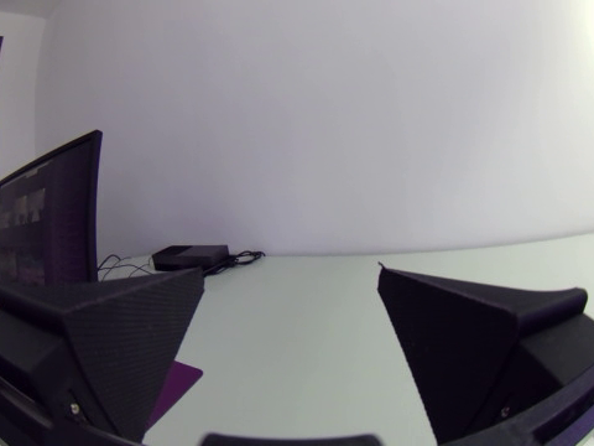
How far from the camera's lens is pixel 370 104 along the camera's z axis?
0.690 metres

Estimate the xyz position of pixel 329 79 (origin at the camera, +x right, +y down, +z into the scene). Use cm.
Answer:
(9.3, -39.1, 70.1)

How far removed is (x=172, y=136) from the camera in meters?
0.885

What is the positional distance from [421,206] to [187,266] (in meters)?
0.702

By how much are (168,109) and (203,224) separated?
431 mm

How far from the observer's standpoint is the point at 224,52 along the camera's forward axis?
75.2cm

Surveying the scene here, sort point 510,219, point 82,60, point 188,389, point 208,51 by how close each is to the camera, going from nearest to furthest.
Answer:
point 188,389 < point 510,219 < point 208,51 < point 82,60

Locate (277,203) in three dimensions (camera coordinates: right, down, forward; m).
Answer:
(-0.058, -0.058, 0.850)

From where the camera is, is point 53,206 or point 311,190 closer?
point 53,206

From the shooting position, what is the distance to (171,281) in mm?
81

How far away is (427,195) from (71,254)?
2.880 ft

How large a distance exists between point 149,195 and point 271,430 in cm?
96.7

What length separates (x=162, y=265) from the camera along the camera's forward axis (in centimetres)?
83.1

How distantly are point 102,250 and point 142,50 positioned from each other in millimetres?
986

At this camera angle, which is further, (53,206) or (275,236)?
(275,236)

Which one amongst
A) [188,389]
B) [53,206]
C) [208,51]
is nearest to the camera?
[188,389]

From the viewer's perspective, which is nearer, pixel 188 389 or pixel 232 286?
pixel 188 389

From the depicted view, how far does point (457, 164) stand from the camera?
664 mm

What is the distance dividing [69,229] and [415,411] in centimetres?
66.3

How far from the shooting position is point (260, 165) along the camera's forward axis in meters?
0.829

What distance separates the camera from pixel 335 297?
57.8cm

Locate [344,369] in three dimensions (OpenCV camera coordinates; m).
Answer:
(0.068, 0.208, 0.356)

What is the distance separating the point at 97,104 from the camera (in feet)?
3.169
